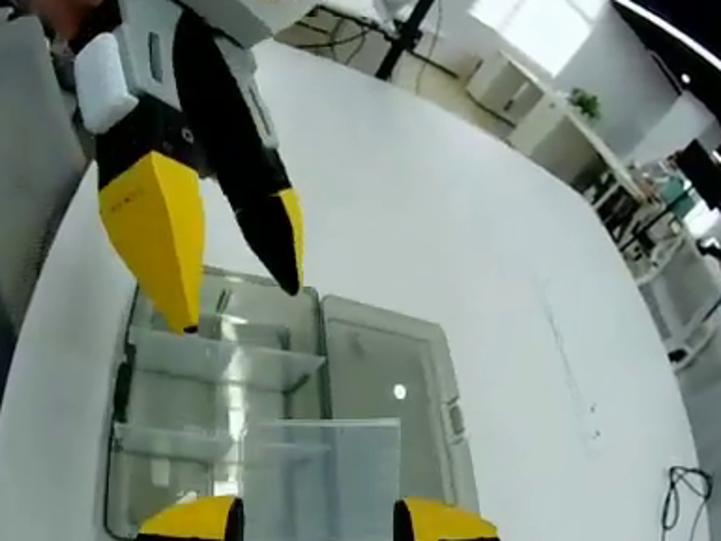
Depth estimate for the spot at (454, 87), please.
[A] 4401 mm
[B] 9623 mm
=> A
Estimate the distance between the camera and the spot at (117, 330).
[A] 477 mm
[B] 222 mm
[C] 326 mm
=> B
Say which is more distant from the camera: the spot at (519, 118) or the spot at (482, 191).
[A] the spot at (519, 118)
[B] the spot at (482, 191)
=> A
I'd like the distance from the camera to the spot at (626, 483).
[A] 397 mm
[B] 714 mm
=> A
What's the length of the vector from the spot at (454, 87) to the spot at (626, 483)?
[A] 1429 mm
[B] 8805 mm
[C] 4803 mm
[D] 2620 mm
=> C
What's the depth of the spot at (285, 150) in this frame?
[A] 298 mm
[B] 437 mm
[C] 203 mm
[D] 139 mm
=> B
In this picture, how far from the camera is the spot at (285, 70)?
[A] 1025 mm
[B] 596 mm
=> B
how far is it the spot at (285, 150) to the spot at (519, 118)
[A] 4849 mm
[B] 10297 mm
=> A
